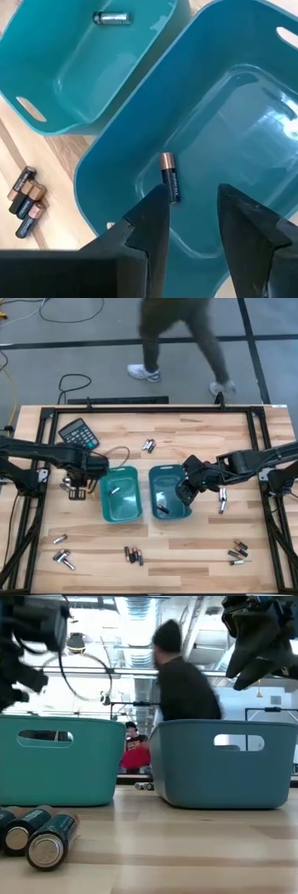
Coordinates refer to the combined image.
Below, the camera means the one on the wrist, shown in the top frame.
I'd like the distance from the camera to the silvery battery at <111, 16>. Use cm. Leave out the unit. 31.8
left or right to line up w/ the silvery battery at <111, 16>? left
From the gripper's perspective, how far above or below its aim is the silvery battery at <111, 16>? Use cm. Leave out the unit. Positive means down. -9.4
